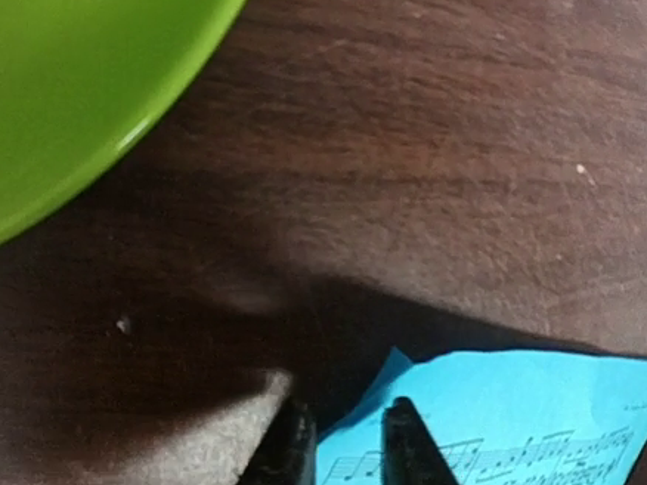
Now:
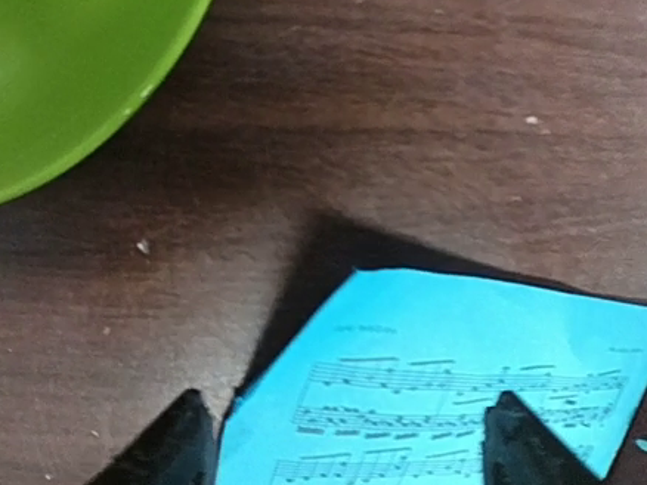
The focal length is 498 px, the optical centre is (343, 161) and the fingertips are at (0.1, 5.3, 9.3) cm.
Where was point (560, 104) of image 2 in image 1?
[606, 151]
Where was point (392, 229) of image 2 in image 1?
[432, 298]
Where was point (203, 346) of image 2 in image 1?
[198, 445]
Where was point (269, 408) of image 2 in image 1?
out of view
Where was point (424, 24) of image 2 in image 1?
[486, 51]
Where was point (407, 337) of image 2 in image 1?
[442, 421]
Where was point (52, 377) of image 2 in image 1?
[5, 480]
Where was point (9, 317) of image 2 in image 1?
out of view
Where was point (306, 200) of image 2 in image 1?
[337, 266]
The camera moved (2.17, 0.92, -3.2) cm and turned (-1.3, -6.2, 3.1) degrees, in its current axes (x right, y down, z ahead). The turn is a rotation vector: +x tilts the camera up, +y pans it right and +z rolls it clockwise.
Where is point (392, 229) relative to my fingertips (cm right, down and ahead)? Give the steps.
Same point in image 1: (432, 298)
Lens distortion: small
With the camera's turn undone = (432, 298) rotated by (1.3, 6.2, -3.1) degrees = (495, 283)
Parallax in x = 495 − 392 = 103 px
Pixels from centre = 495 − 343 = 152 px
Depth = (focal length × move right − pixels from centre × move ahead) ÷ parallax = (498 × 2.17 − 152 × (-3.2)) ÷ 103 = (1080.66 − (-486.4)) ÷ 103 = 1567.06 ÷ 103 = 15.2 cm
Right of the camera = (x − centre x) × depth ÷ focal length = (392 − 343) × 15.2 ÷ 498 = 1.5 cm
Down from the camera = (y − centre y) × depth ÷ focal length = (229 − 161) × 15.2 ÷ 498 = 2.1 cm
Offset = (right, down, depth) − fingertips = (1.5, 2.1, 15.2) − (0.1, 5.3, 9.3) = (1.4, -3.2, 5.9) cm
Would closing now pinch that exact spot? no
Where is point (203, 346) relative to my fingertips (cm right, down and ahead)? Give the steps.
Same point in image 1: (198, 445)
Lens distortion: too large to triangulate
Depth ≈ 13.1 cm
Right of the camera ≈ -4.0 cm
Down from the camera ≈ 5.3 cm
Offset = (right, down, depth) − fingertips = (-4.0, 5.3, 13.1) − (0.1, 5.3, 9.3) = (-4.1, 0.0, 3.8) cm
Would closing now pinch that exact spot? no
